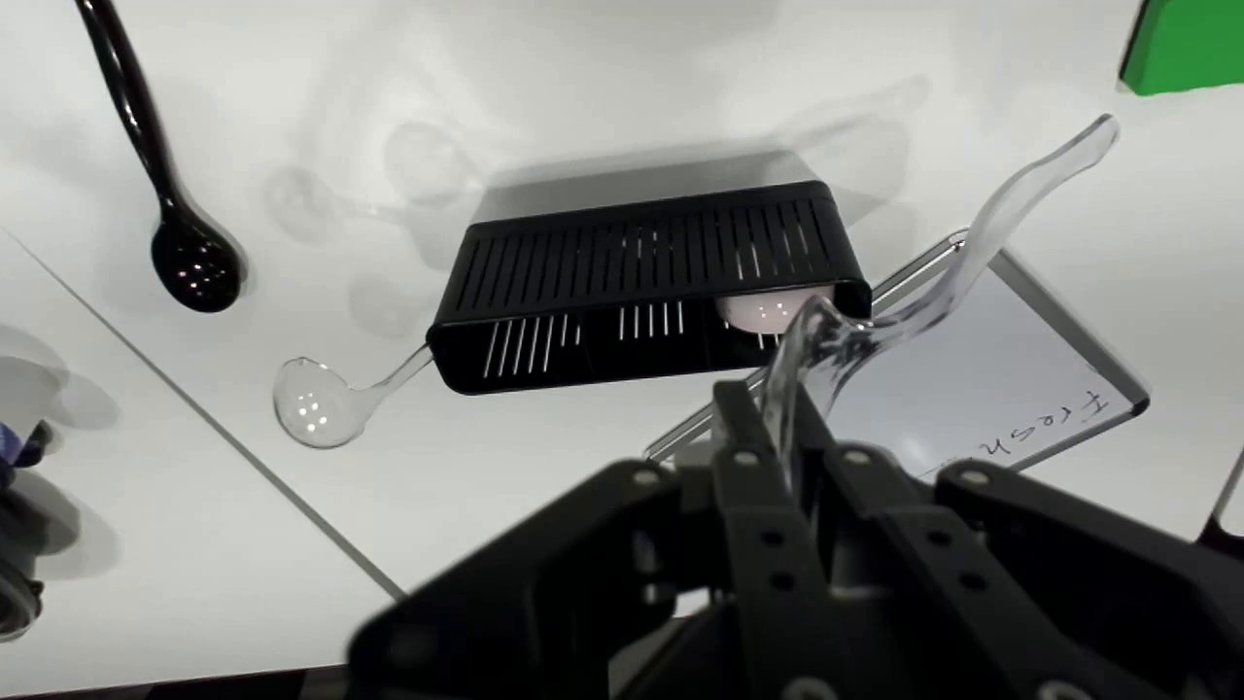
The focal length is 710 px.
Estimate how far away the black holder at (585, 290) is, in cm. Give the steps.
Real size ≈ 23.7 cm
Opposite edges: (436, 317), (857, 264)
Size in pixels = √((857 - 436)² + (317 - 264)²) = 424 px
Depth = focal length × real size / size in pixels = 710 × 23.7 / 424 = 39.7 cm
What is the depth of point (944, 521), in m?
0.102
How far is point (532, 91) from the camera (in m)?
0.437
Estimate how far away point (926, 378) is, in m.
0.596
